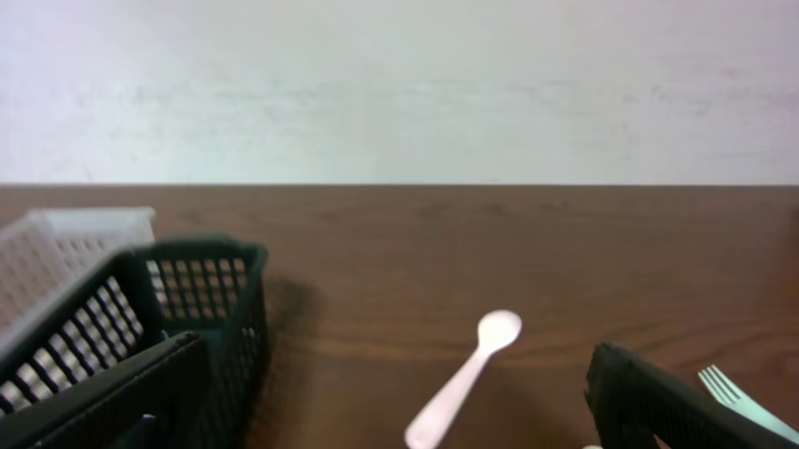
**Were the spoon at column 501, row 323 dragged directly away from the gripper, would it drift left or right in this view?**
right

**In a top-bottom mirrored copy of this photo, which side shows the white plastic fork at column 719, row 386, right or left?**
right

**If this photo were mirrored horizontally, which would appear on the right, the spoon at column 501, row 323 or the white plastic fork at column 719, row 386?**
the spoon

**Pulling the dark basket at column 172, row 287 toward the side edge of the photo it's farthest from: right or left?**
right

